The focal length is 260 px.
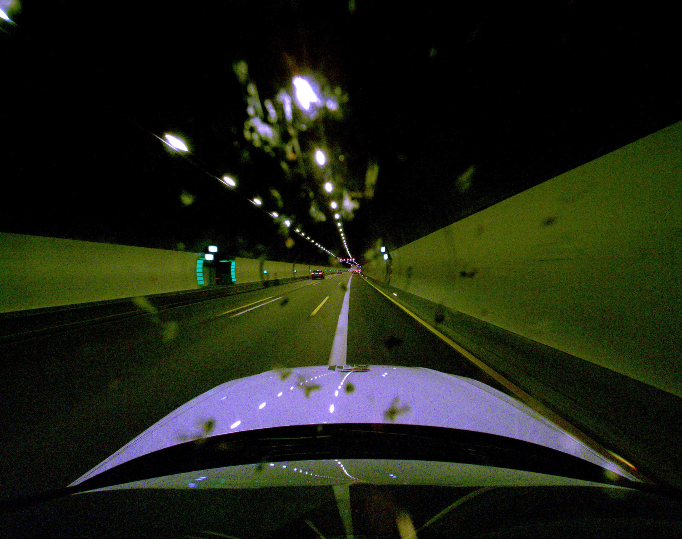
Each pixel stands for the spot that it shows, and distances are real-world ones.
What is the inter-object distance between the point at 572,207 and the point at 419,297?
901 cm

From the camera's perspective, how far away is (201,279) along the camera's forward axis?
21985mm

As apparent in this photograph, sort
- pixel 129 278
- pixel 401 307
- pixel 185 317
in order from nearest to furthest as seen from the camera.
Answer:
pixel 185 317, pixel 401 307, pixel 129 278

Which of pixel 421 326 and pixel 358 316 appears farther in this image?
pixel 358 316

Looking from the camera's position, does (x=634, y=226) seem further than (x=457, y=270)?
No

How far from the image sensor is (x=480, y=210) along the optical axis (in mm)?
7027

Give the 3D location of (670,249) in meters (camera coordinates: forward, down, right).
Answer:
(3.02, -0.22, 3.84)

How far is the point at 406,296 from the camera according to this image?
13.6m

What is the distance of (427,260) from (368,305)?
4086mm

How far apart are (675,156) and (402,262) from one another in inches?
629

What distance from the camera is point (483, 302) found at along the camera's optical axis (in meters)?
6.98

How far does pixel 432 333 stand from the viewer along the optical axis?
6.16m

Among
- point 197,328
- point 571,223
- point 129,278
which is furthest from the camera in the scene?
point 129,278

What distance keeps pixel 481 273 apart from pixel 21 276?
1693 centimetres

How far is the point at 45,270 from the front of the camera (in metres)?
10.9

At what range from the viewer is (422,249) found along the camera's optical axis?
13175 mm

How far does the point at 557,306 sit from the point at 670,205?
2.09 meters

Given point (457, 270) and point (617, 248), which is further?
point (457, 270)

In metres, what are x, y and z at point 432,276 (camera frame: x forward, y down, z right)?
(11.69, 0.38, 3.98)

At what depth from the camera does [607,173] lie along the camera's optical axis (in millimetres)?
3638

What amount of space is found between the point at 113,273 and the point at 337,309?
13249 millimetres

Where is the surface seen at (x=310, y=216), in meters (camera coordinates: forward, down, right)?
(32.09, -6.35, -4.43)

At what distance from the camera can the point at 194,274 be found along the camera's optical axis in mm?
21134
